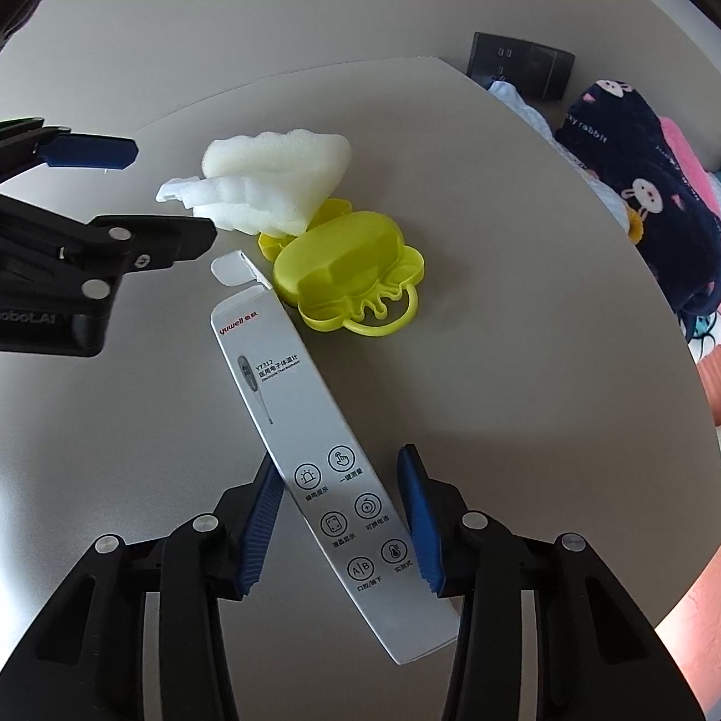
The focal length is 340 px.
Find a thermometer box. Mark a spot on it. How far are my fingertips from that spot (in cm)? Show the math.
Where the fingertips would meet: at (343, 466), depth ~ 12.9 cm
Thermometer box: at (341, 499), depth ~ 9.8 cm
Ahead = object depth - fingertip depth = 9.8 - 12.9 = -3.1 cm
Right of the fingertips ~ -0.1 cm
Down from the fingertips ~ 0.2 cm
Distance = sqrt(ahead**2 + right**2 + down**2) = sqrt((-3.1)**2 + (-0.1)**2 + 0.2**2) = 3.1 cm
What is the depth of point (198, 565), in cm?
5.9
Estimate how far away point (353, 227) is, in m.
0.12
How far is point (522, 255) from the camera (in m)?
0.15
